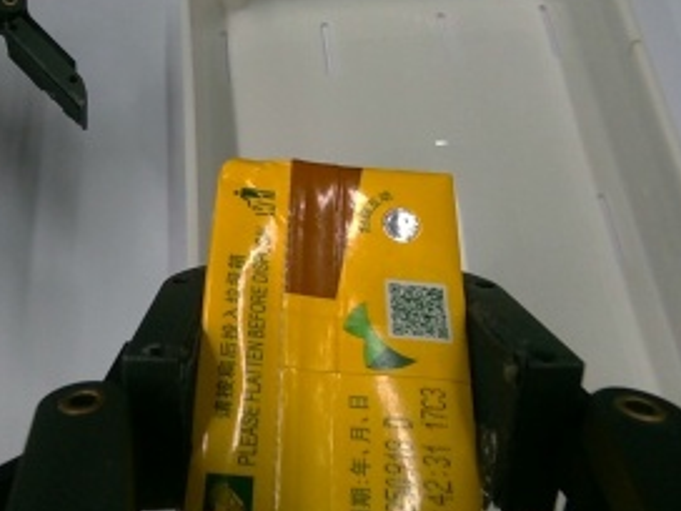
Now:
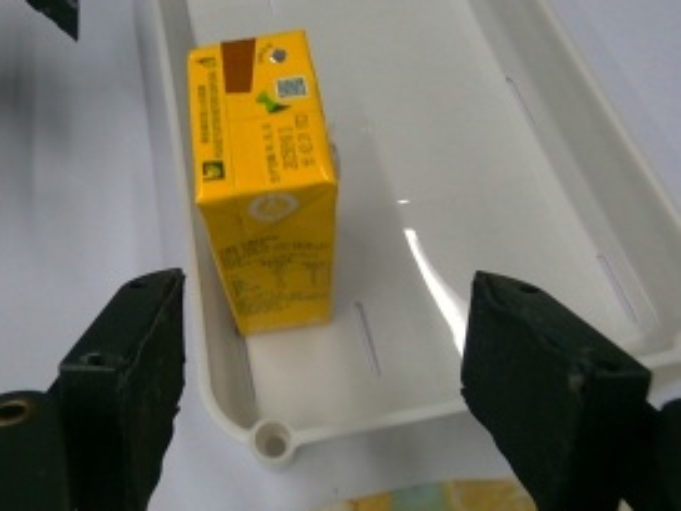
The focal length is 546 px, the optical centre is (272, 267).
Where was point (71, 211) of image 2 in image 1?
[69, 311]
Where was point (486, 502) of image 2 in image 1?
out of view
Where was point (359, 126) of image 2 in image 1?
hidden
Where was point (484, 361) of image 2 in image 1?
on the gripper
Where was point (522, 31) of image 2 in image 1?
[630, 145]
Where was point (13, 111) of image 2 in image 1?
[17, 169]
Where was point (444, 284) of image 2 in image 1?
hidden
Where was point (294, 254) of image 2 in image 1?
hidden
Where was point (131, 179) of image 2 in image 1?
[139, 277]
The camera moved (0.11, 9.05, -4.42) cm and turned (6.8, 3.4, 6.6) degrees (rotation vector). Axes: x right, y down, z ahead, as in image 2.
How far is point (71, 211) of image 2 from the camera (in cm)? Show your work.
In image 1: (69, 311)
Lens distortion: small
Without the rotation = (69, 311) rotated by (-6.8, -3.4, -6.6) degrees = (37, 405)
Parallax in y = 405 - 211 = 194 px
Pixels from centre = 405 - 267 = 138 px
Depth = (focal length * move down - pixels from centre * move ahead) / parallax = (546 * 9.05 - 138 * (-4.42)) / 194 = (4941.3 - (-609.96)) / 194 = 5551.26 / 194 = 28.6 cm
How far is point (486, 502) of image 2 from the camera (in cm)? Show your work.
In image 1: out of view, so can't triangulate
Estimated depth ~ 16.4 cm
